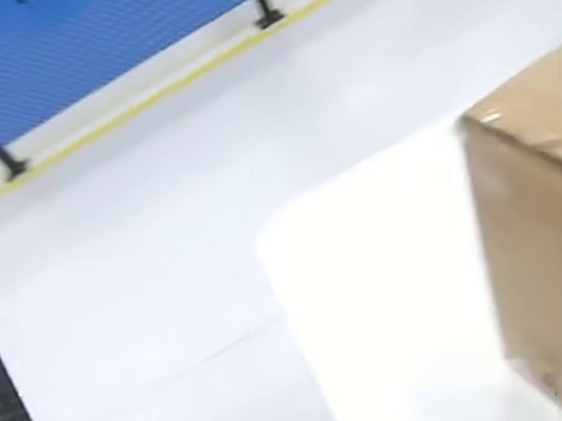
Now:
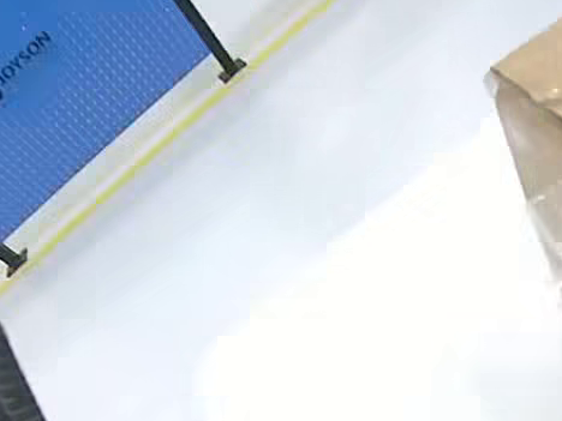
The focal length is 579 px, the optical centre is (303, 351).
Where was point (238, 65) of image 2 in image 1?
[277, 15]
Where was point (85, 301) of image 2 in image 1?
[87, 217]
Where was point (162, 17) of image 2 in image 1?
out of view
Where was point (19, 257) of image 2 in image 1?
[22, 164]
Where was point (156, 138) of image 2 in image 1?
[182, 72]
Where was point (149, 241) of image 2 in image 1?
[161, 170]
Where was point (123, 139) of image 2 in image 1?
[148, 66]
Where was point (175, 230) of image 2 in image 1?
[190, 163]
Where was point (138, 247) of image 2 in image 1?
[149, 174]
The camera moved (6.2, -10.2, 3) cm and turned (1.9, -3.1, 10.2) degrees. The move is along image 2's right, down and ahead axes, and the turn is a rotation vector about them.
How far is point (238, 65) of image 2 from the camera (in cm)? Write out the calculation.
Same point in image 1: (277, 15)
Lens distortion: too large to triangulate
Depth by eye ≈ 267.9 cm
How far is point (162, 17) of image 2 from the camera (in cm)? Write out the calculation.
Same point in image 1: out of view, so can't triangulate
Depth by eye ≈ 247.0 cm
